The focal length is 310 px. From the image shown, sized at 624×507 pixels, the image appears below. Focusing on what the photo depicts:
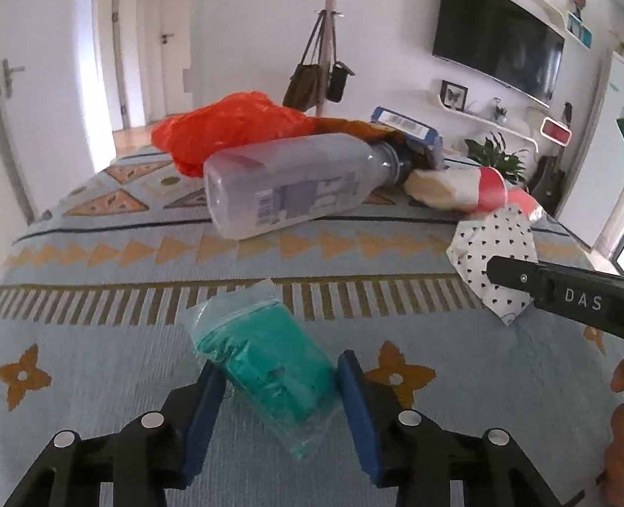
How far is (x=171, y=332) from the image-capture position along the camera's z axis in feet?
0.45

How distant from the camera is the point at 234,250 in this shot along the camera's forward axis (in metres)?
0.19

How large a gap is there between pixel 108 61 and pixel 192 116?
3151 mm

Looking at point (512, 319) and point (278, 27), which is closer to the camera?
point (512, 319)

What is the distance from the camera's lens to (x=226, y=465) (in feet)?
0.31

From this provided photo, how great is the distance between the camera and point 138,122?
259.6cm

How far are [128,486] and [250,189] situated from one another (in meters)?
0.15

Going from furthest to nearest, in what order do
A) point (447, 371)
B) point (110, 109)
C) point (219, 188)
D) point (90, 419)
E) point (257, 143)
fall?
point (110, 109), point (257, 143), point (219, 188), point (447, 371), point (90, 419)

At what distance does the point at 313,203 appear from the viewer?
0.20 metres

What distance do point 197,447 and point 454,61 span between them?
79.67 inches

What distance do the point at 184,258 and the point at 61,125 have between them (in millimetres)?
1752

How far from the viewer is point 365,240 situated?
0.688 feet

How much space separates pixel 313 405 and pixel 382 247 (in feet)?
0.43

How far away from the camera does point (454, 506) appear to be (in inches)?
3.40

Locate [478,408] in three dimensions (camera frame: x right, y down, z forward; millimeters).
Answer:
(85, 74, 123)

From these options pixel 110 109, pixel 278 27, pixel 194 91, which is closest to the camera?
pixel 278 27

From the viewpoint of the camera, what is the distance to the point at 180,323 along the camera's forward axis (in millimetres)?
143

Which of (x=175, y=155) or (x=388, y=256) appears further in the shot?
(x=388, y=256)

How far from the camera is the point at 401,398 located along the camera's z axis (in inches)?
4.97

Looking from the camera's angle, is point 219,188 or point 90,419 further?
point 219,188

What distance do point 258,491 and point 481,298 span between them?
0.17m

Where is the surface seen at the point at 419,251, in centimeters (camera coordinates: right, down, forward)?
(7.6, -0.3, 20.9)

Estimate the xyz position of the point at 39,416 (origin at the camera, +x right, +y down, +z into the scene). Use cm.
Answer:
(-12.9, 7.4, 8.7)
